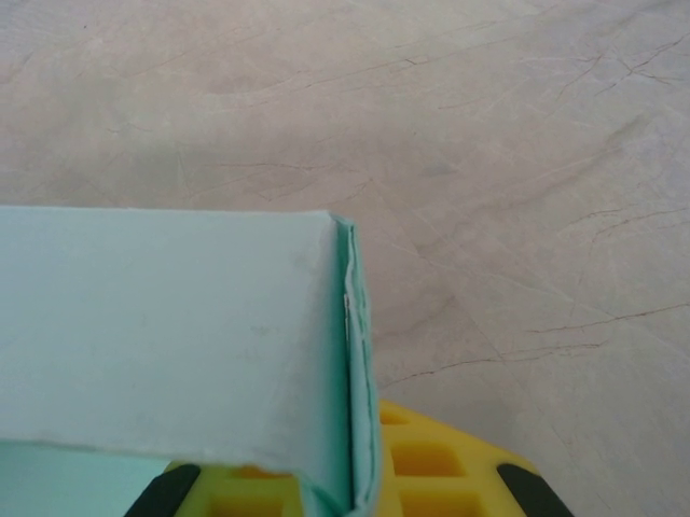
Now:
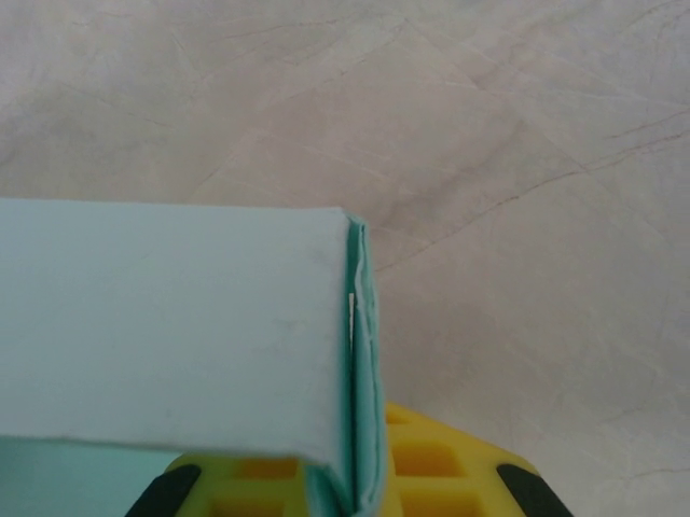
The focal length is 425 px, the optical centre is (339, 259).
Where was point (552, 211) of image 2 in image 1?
[462, 395]
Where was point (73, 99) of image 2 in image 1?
[86, 192]
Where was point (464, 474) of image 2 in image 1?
on the gripper
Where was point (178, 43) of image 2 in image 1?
[180, 162]
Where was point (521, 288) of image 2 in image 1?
hidden
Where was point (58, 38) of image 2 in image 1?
[92, 139]
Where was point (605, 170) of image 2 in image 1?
[521, 364]
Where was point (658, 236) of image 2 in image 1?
[561, 447]
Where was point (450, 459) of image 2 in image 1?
on the gripper
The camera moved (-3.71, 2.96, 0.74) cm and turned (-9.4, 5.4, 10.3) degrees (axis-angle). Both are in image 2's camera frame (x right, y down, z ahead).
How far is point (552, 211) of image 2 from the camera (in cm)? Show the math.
Match in image 1: (462, 395)
Lens distortion: small
Corrected for the turn = (462, 395) rotated by (9.4, -5.4, -10.3) degrees = (431, 300)
Disparity in x = 431 - 552 = -121 px
Pixels from centre = 431 - 339 = 92 px
Depth = (focal length * move right - pixels from centre * move ahead) / disparity = (425 * (-3.71) - 92 * 0.74) / (-121) = (-1576.75 - 68.08) / (-121) = -1644.83 / (-121) = 13.6 cm
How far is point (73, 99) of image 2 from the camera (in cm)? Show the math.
Match in image 1: (86, 192)
Lens distortion: small
Corrected for the turn = (86, 192) rotated by (9.4, -5.4, -10.3) degrees = (3, 167)
Disparity in x = 3 - 73 = -70 px
Pixels from centre = 3 - 339 = -336 px
Depth = (focal length * move right - pixels from centre * move ahead) / disparity = (425 * (-3.71) - (-336) * 0.74) / (-70) = (-1576.75 - (-248.64)) / (-70) = -1328.11 / (-70) = 19.0 cm
